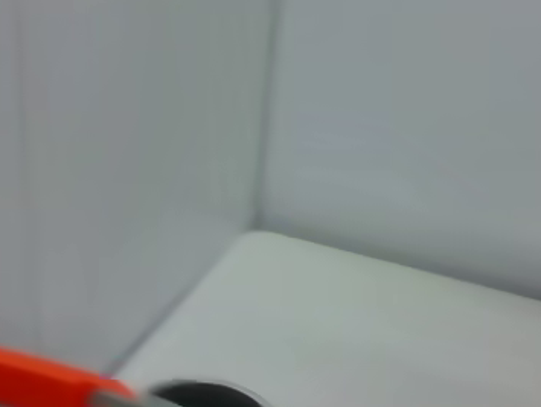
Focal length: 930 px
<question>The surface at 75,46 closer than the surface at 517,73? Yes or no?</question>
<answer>yes</answer>
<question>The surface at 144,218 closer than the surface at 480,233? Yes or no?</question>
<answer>yes</answer>
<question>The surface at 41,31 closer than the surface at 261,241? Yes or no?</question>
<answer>yes</answer>
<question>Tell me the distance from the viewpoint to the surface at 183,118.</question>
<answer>28.6 in</answer>
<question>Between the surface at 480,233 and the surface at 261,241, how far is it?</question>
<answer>8.0 in</answer>
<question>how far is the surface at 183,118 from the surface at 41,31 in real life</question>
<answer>8.8 in</answer>
